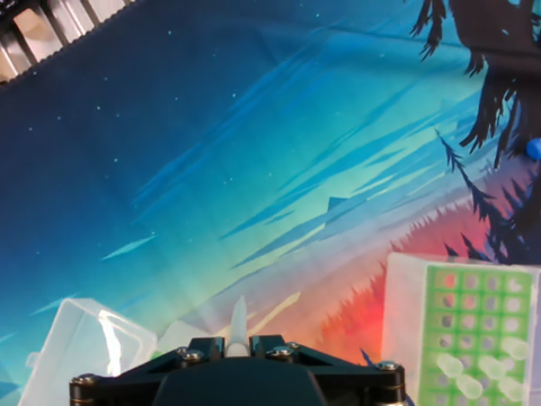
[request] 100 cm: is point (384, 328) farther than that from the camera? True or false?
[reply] False
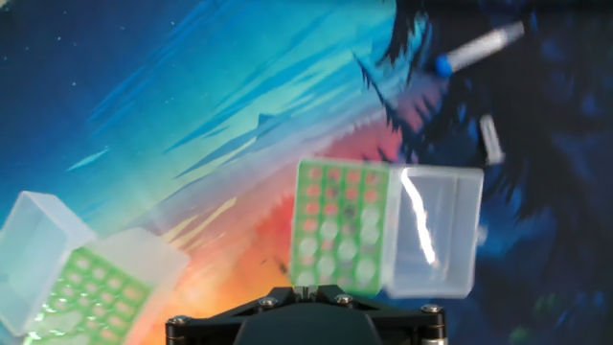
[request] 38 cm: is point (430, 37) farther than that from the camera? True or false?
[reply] True
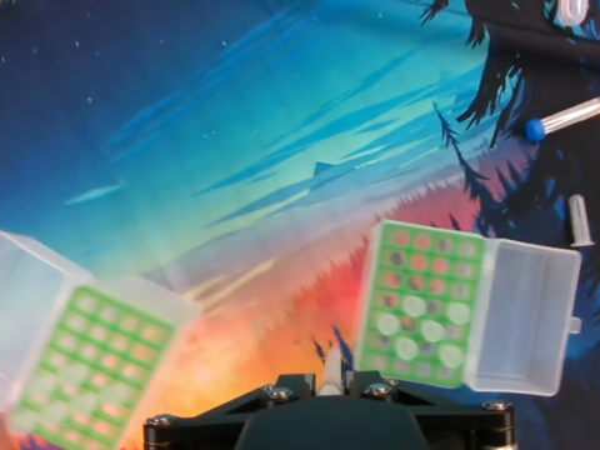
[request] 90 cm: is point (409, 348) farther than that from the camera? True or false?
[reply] False
